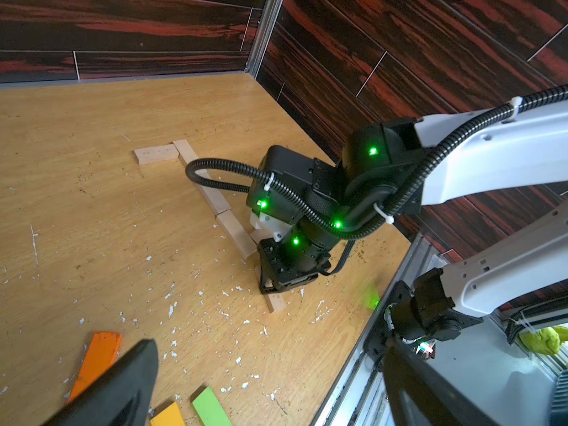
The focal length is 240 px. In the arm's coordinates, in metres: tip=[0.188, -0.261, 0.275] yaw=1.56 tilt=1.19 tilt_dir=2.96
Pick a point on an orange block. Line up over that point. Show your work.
Orange block: at (99, 359)
Where the gripper would land: (178, 400)
Error right in the picture ≈ -0.095 m
Error up in the picture ≈ 0.032 m
Picture right, in the arm's axes = (cos(yaw), sin(yaw)) = (cos(1.56), sin(1.56)) = (0.011, 1.000)
Picture up, in the arm's axes = (-sin(yaw), cos(yaw)) = (-1.000, 0.011)
Move = error right * picture right + error up * picture up = -0.095 * (0.011, 1.000) + 0.032 * (-1.000, 0.011) = (-0.033, -0.095) m
Target = tip + move = (0.188, -0.261) + (-0.033, -0.095) = (0.155, -0.356) m
Length of the move = sqrt((-0.033)^2 + (-0.095)^2) = 0.101 m
Lined up before the move (within 0.02 m)? 0.101 >= 0.02, so no
